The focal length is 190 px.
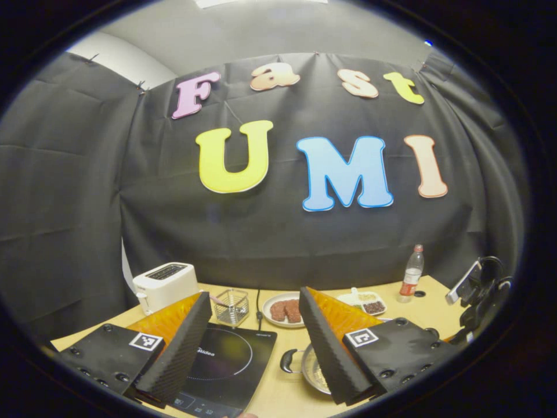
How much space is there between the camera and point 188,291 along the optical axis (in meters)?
0.52

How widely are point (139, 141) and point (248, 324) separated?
3.836ft

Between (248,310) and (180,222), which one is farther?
(180,222)

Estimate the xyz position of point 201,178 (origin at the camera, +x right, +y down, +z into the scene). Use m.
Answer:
(-0.324, -0.149, 0.726)

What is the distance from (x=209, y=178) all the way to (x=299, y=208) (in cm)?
39.1

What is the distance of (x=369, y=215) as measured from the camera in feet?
2.16

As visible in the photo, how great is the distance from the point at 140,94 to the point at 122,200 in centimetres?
96.9

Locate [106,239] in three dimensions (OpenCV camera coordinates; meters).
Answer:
(-0.823, 0.168, 0.599)

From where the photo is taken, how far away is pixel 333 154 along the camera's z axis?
687mm

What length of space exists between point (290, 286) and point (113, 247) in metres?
0.88

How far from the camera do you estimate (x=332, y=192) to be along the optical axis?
0.69 metres

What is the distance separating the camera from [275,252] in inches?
27.42

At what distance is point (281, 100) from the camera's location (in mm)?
718

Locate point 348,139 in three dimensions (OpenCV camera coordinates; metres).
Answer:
(0.300, -0.322, 0.686)

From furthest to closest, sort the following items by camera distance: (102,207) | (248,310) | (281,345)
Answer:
1. (102,207)
2. (248,310)
3. (281,345)

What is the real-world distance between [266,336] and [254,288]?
1.224 ft

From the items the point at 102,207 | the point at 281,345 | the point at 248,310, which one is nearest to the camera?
the point at 281,345

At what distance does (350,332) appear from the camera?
0.241ft

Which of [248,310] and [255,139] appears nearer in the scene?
[248,310]

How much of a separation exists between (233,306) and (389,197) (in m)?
0.70

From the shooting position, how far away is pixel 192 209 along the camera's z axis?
0.72 m

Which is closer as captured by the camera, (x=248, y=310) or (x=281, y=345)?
(x=281, y=345)

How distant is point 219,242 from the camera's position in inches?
28.30
